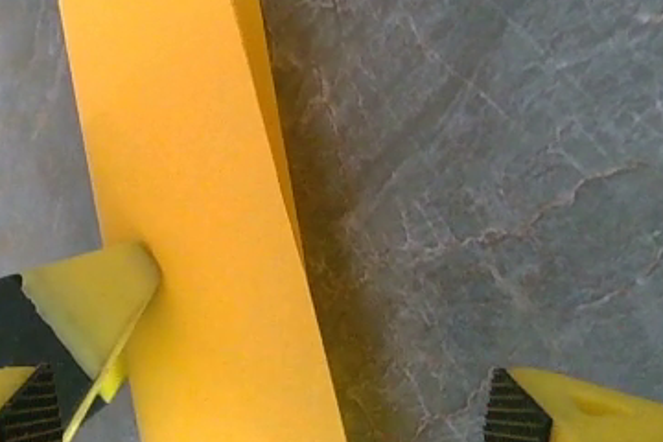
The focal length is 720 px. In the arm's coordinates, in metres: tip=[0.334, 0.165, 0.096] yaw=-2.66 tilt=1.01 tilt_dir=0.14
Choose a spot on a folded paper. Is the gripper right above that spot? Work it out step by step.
Folded paper: at (192, 251)
Going straight down, the gripper lands at: (619, 276)
Error right in the image ≈ -0.109 m
Error up in the image ≈ -0.020 m (measured in the arm's xy plane; from this camera angle, the point appears above the landing spot)
Image right, in the arm's axes = (cos(yaw), sin(yaw)) = (cos(-2.66), sin(-2.66)) = (-0.886, -0.463)
Image up, in the arm's axes = (-sin(yaw), cos(yaw)) = (0.463, -0.886)
Move = error right × image right + error up × image up = -0.109 × (-0.886, -0.463) + (-0.020) × (0.463, -0.886) = (0.087, 0.068) m
Goal = tip + move = (0.334, 0.165) + (0.087, 0.068) = (0.421, 0.233) m
Length of the move = √(0.087² + 0.068²) = 0.110 m
Lined up (within 0.02 m)? 0.110 ≥ 0.02, so no
